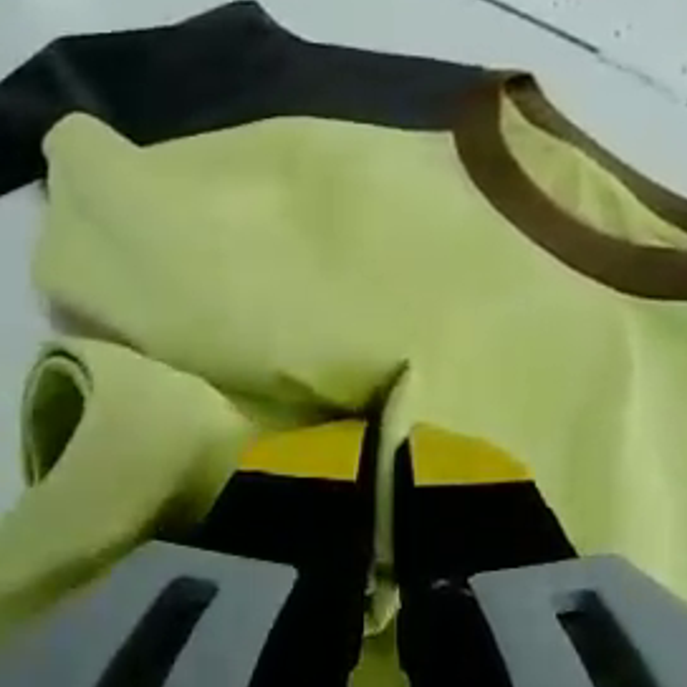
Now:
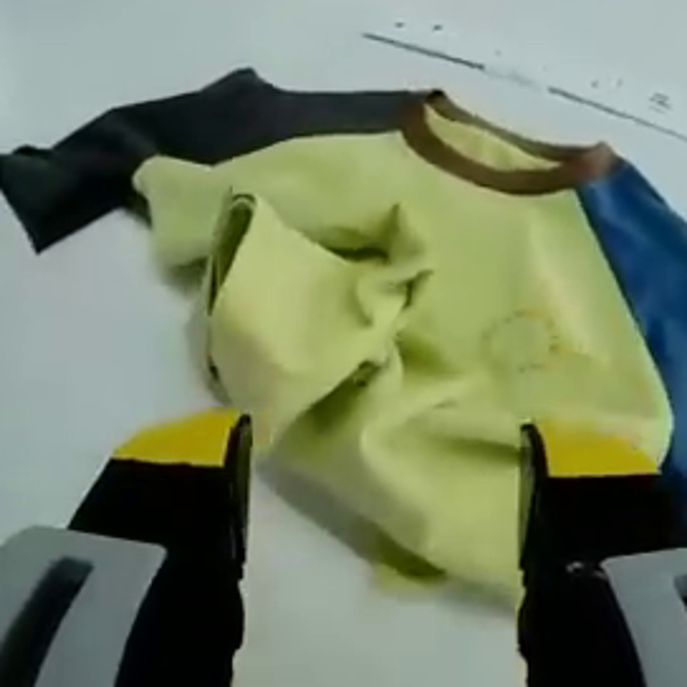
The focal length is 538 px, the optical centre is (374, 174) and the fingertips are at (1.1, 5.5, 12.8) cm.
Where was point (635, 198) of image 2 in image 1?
out of view
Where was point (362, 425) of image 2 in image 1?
out of view
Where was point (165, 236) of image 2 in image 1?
[50, 239]
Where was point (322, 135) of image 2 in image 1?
[329, 119]
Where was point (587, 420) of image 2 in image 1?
out of view
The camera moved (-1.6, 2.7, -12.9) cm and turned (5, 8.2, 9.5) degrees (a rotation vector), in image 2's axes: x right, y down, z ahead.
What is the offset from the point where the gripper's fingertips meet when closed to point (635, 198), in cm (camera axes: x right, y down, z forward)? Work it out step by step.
Match in image 1: out of view, so can't triangulate
Estimated depth: about 27.2 cm
Right of the camera: about 14.4 cm
Down from the camera: about 1.3 cm
Offset = (right, down, depth) - fingertips = (14.4, 1.3, 27.2) - (1.1, 5.5, 12.8) = (13.3, -4.2, 14.4) cm
Between the fingers? no
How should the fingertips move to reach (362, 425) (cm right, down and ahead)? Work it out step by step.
Match in image 1: out of view, so can't triangulate
Estimated depth: about 15.8 cm
Right of the camera: about -0.4 cm
Down from the camera: about 8.0 cm
Offset = (right, down, depth) - fingertips = (-0.4, 8.0, 15.8) - (1.1, 5.5, 12.8) = (-1.5, 2.5, 3.0) cm
Between the fingers? no
